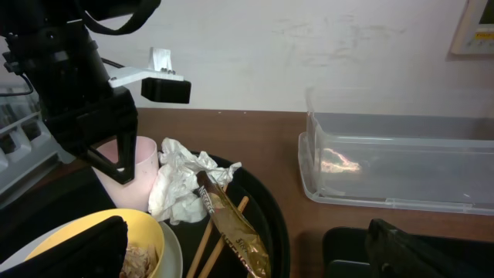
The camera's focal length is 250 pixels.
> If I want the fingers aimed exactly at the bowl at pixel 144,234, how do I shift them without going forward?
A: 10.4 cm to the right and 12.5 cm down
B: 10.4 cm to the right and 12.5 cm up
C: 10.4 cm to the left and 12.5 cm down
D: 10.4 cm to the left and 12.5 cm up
C
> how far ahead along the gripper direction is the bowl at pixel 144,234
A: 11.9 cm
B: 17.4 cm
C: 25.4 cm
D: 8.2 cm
A
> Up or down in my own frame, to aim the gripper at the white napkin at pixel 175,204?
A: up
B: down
B
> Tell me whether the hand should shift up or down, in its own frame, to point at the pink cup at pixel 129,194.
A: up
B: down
B
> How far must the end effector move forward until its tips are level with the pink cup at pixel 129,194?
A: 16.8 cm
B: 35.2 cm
A
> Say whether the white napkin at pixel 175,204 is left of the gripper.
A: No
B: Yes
B
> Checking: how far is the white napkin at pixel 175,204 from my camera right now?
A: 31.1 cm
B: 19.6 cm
A
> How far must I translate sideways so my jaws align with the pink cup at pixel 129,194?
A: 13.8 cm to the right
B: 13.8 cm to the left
B
